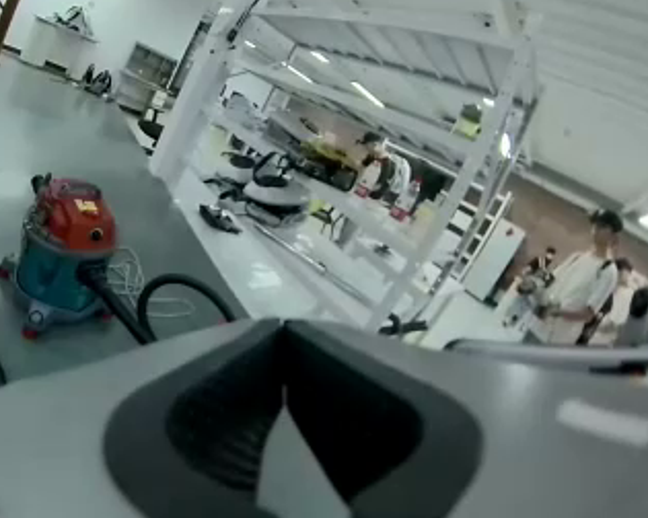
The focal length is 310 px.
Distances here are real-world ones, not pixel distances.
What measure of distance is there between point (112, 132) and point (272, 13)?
7.038ft

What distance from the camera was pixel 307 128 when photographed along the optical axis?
1.868m

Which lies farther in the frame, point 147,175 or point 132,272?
point 147,175

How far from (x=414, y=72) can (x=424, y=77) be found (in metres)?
0.077

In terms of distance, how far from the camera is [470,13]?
7.269ft

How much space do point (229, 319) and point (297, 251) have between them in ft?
1.753

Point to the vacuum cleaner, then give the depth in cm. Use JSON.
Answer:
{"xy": [58, 245], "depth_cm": 71.7}

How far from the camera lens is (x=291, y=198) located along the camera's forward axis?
175.3cm

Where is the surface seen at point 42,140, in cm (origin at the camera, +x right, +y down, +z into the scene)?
(-210.3, -75.1, 163.6)

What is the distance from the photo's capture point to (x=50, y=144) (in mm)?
1670

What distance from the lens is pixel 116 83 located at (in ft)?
13.077

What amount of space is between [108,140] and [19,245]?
1.938m

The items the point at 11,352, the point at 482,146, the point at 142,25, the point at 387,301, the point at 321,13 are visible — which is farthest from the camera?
the point at 142,25

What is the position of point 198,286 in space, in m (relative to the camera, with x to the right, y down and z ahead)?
(-0.436, 0.113, 1.066)

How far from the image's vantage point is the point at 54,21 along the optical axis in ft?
8.574

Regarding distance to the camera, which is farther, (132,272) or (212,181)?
(212,181)

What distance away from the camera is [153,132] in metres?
2.951

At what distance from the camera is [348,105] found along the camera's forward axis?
4.175 feet
